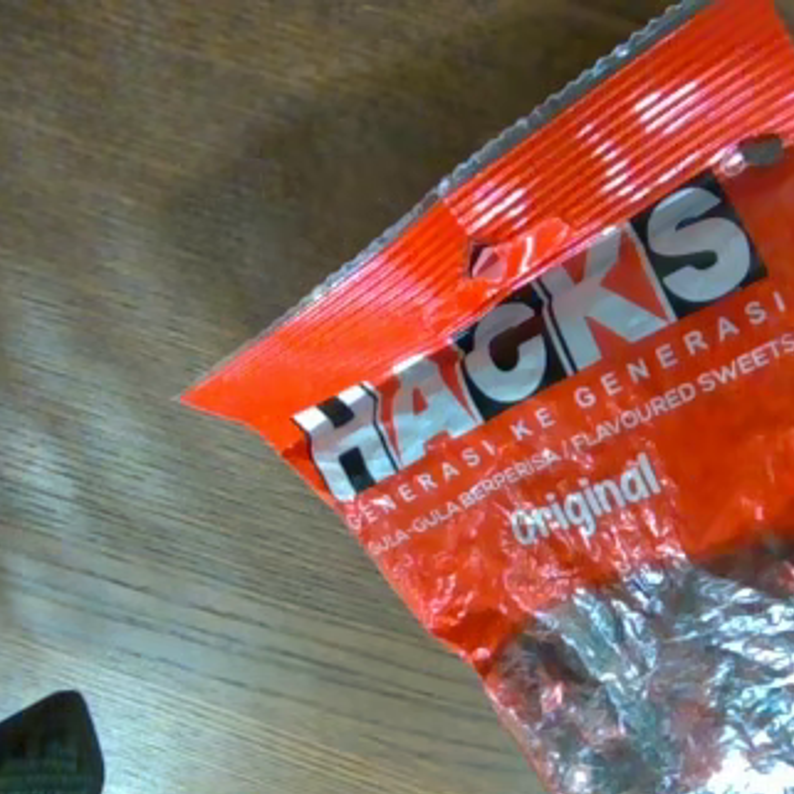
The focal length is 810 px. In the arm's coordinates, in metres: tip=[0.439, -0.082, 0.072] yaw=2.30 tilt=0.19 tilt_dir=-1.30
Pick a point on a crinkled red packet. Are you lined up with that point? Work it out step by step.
Crinkled red packet: at (577, 394)
Where the gripper would land: (543, 536)
Offset right in the image: about 0.004 m
Offset up in the image: about 0.026 m
Image right, in the arm's axes = (cos(yaw), sin(yaw)) = (cos(2.30), sin(2.30)) = (-0.666, 0.746)
Image up, in the arm's axes = (-sin(yaw), cos(yaw)) = (-0.746, -0.666)
Move = offset right * image right + offset up * image up = 0.004 * (-0.666, 0.746) + 0.026 * (-0.746, -0.666) = (-0.022, -0.014) m
Goal = tip + move = (0.439, -0.082) + (-0.022, -0.014) = (0.417, -0.096) m
Length of the move = sqrt((-0.022)^2 + (-0.014)^2) = 0.026 m
Lined up (within 0.02 m)? 0.026 >= 0.02, so no
